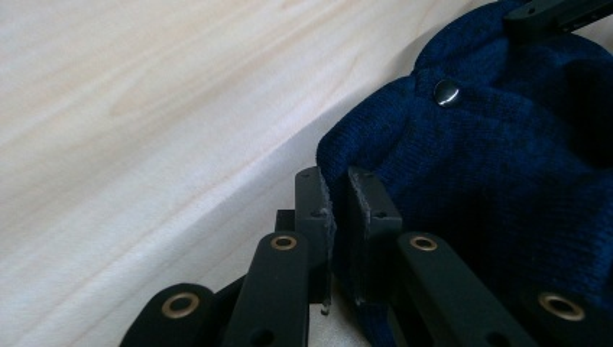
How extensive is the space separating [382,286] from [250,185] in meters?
0.070

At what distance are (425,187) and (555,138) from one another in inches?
1.94

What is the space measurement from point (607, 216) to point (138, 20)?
188 mm

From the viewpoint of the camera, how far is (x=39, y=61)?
13.3 centimetres

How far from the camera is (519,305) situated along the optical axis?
0.056m

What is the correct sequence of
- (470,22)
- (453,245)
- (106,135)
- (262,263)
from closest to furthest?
(262,263), (453,245), (106,135), (470,22)

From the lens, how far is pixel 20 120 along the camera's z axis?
12.3 cm

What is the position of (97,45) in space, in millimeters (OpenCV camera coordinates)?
(-94, -58, 140)

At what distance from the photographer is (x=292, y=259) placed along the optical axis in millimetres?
67

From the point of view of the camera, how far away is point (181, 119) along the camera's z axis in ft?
0.440

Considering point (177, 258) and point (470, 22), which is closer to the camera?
point (177, 258)

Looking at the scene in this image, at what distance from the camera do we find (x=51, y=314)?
103mm

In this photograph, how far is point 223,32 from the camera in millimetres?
154

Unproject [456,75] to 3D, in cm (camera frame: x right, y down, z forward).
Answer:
(6.5, -4.2, 13.5)

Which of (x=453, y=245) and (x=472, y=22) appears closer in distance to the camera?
(x=453, y=245)

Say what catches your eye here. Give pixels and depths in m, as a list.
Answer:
- metal snap (446,91): 0.119 m

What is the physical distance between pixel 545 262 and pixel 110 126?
0.154 m

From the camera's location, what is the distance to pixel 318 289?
81 millimetres
